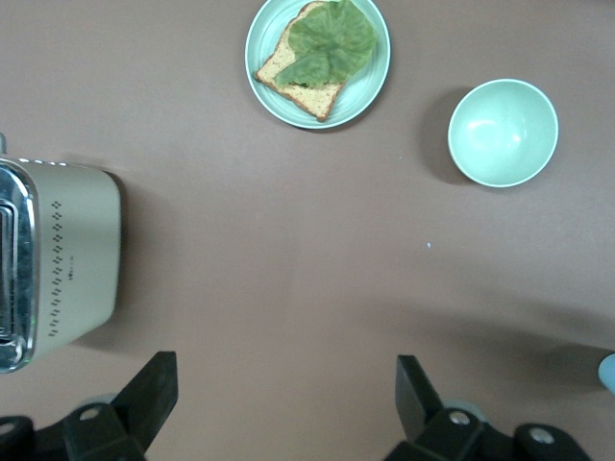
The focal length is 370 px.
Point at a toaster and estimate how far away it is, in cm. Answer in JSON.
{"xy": [61, 221], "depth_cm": 43.9}
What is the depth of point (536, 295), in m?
0.536
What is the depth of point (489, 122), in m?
0.504
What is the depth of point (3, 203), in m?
0.401
